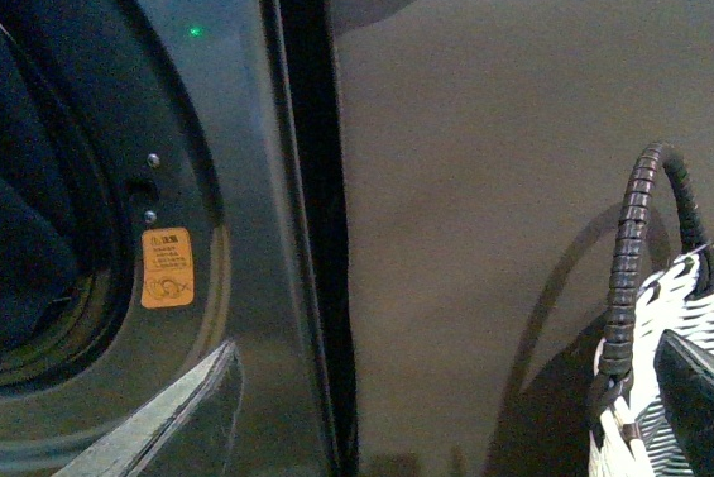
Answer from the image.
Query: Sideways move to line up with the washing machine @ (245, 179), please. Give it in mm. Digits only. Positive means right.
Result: -97
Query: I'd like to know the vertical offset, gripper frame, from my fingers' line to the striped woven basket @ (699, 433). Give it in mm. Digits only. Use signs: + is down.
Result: 2
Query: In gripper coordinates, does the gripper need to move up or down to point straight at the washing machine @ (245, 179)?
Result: down
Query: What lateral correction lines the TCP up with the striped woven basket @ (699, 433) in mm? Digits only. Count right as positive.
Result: 44
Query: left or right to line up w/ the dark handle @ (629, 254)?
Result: right
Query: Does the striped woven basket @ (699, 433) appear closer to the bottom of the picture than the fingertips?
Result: yes
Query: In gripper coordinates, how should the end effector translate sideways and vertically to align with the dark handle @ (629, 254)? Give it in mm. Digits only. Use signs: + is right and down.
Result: [85, 38]
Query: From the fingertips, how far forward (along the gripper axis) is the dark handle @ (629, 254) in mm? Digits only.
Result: 94
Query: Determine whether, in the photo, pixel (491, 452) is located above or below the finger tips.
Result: below
